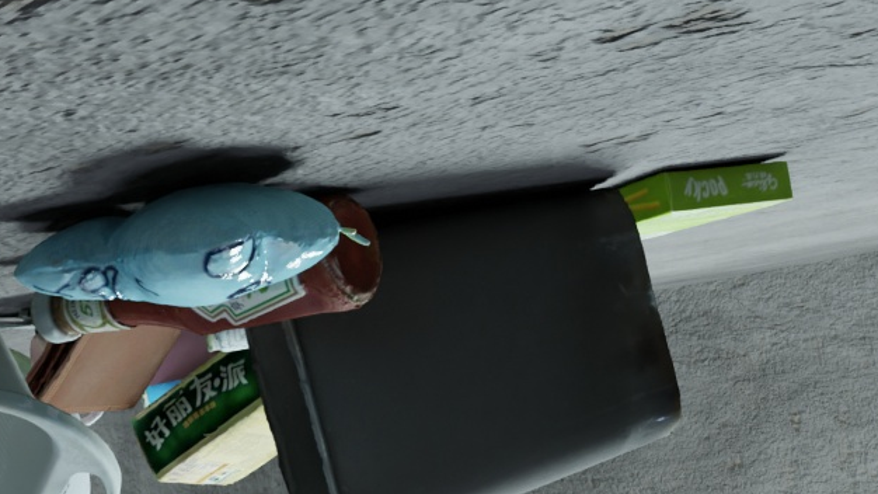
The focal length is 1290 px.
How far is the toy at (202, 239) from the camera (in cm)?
55.2
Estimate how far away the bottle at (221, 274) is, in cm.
66.8
